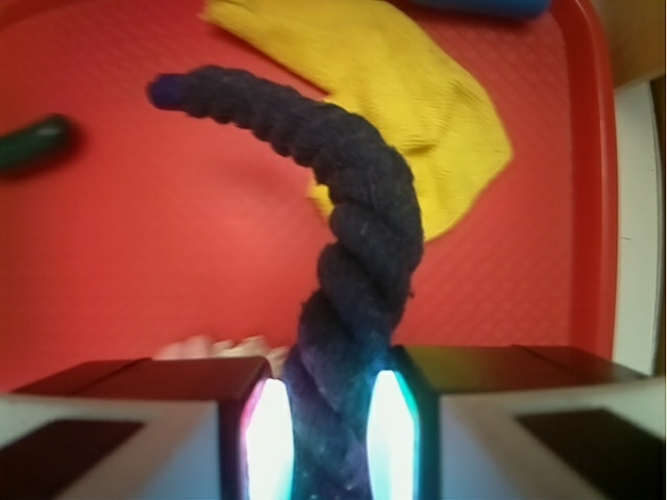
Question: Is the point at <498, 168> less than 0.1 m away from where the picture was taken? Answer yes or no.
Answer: no

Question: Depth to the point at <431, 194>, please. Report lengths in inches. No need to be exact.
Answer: approx. 8 in

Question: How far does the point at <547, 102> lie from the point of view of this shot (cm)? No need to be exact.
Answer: approx. 20 cm

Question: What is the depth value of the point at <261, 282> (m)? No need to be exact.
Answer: approx. 0.21 m

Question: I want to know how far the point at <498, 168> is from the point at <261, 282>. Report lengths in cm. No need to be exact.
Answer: approx. 15 cm

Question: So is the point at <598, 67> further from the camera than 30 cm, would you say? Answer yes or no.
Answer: no

